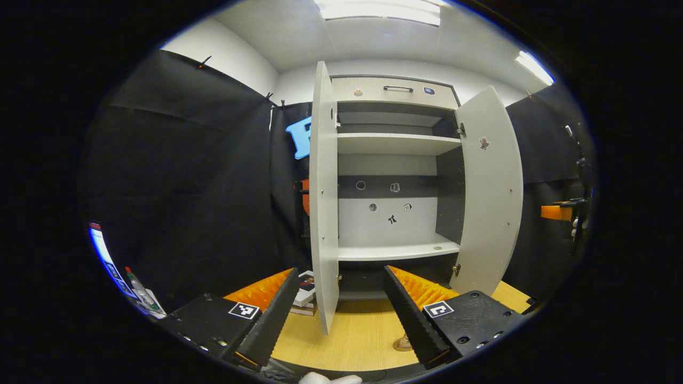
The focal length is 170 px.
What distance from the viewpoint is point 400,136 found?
1.624ft

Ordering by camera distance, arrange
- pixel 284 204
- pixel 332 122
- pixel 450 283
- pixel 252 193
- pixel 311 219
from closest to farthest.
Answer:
pixel 311 219 → pixel 332 122 → pixel 450 283 → pixel 252 193 → pixel 284 204

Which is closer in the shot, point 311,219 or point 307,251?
point 311,219

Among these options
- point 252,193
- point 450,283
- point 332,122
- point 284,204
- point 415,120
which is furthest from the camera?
point 284,204

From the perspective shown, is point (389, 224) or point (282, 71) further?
point (282, 71)

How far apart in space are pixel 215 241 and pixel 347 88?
925 millimetres

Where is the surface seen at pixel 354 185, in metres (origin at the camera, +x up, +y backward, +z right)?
(0.050, -0.754, 0.039)

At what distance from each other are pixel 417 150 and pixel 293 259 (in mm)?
1114

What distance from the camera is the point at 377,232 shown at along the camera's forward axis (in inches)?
30.26

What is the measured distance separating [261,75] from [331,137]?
1570 mm

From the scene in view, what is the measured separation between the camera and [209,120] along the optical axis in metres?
0.55

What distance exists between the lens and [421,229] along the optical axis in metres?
0.76

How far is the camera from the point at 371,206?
75.9 cm

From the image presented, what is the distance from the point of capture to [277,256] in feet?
3.51

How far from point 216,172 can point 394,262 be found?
3.243 feet

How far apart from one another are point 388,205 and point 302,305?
2.070ft

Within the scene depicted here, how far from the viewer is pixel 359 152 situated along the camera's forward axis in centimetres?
72.6

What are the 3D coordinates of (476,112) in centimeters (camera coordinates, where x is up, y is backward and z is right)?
(29.5, -35.8, 41.3)

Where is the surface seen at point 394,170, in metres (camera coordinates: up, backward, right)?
(0.124, -0.743, 0.218)

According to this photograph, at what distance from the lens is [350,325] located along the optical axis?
503 millimetres

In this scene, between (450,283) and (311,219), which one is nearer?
(311,219)

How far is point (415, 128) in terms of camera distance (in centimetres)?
72.6

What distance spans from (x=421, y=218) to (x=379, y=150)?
1.354 ft
